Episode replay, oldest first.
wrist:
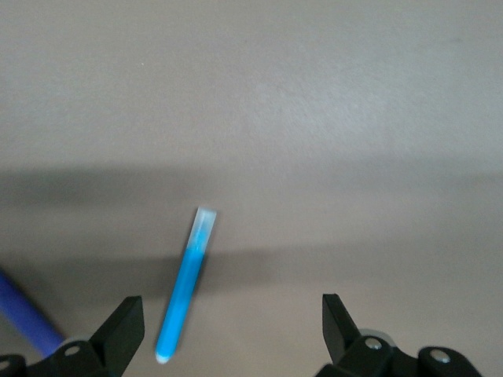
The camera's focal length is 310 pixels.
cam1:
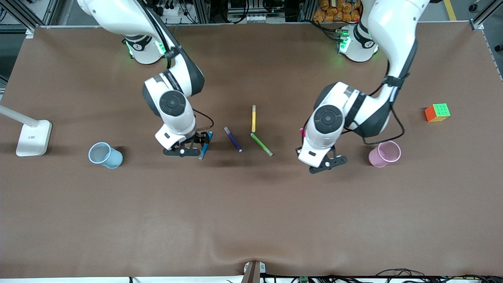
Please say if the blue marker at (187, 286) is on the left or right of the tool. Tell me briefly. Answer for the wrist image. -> Relative to the end effector, the blue marker at (187, 286) falls on the left.
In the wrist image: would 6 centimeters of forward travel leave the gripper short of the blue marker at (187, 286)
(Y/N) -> Y
